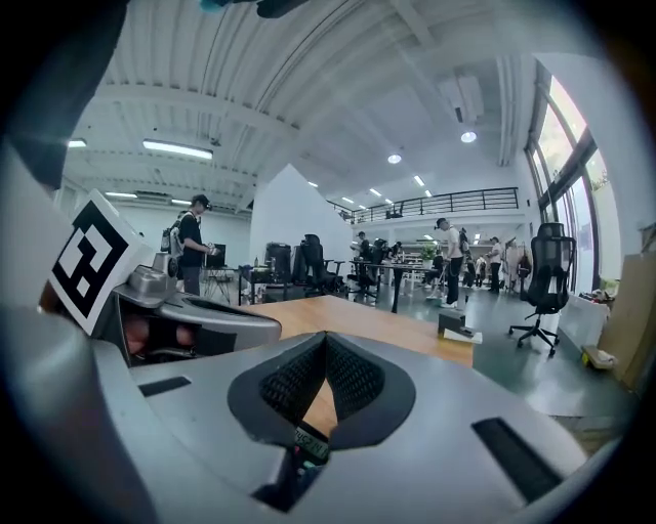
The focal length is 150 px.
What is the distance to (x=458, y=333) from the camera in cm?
48.7

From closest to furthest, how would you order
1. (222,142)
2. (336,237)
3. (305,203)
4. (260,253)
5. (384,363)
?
(384,363)
(222,142)
(260,253)
(305,203)
(336,237)

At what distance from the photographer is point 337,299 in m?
1.14

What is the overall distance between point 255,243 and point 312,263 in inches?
64.89

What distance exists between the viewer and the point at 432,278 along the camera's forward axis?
13.152 feet

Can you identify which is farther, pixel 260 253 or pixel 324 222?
pixel 324 222

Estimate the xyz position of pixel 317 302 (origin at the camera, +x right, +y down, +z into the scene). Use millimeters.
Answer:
(-77, 307, 1046)

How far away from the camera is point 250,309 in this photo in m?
0.78

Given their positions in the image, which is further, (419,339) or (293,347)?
(419,339)

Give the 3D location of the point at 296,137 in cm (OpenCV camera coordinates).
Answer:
(-46.3, -177.3, 190.8)

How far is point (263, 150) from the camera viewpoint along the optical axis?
2.38 metres

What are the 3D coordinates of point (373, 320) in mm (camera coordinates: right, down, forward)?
(233, 324, 748)

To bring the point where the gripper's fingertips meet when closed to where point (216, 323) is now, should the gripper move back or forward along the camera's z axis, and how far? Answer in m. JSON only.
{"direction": "back", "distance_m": 0.022}

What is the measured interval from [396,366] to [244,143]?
10.647 ft

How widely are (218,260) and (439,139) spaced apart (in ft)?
22.37

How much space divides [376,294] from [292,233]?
7.937 ft

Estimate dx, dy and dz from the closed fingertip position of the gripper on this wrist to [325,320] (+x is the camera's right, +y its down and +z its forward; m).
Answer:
(-0.007, 0.255, 0.621)

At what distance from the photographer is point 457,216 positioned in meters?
4.10

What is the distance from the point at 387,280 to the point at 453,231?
2.62 meters

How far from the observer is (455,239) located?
7.220 feet

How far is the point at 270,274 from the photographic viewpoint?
6.162 ft

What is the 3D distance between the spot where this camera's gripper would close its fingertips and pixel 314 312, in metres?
0.78

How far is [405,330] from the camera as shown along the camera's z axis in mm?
628

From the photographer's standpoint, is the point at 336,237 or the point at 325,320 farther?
the point at 336,237

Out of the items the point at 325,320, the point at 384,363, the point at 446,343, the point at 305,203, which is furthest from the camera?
the point at 305,203

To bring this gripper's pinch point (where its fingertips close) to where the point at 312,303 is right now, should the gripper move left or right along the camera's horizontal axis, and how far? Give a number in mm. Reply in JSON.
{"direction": "left", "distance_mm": 102}

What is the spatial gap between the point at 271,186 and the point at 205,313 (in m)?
3.79
